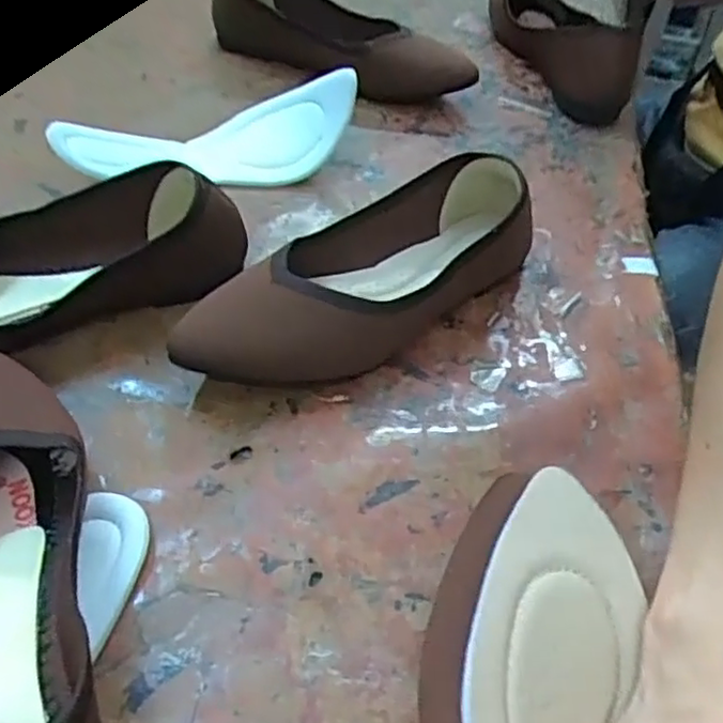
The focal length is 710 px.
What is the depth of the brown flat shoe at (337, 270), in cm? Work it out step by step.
Edges: (176, 364), (525, 180)
Real size across the view: about 23.7 cm
Apparent size = sqrt((525 - 176)^2 + (364 - 180)^2) = 395 px
Depth = focal length * real size / apparent size = 710 * 23.7 / 395 = 42.6 cm
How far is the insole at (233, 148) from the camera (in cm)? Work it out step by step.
Edges: (54, 152), (357, 97)
Real size across the view: about 22.4 cm
Apparent size = sqrt((357 - 54)^2 + (152 - 97)^2) = 308 px
Depth = focal length * real size / apparent size = 710 * 22.4 / 308 = 51.6 cm
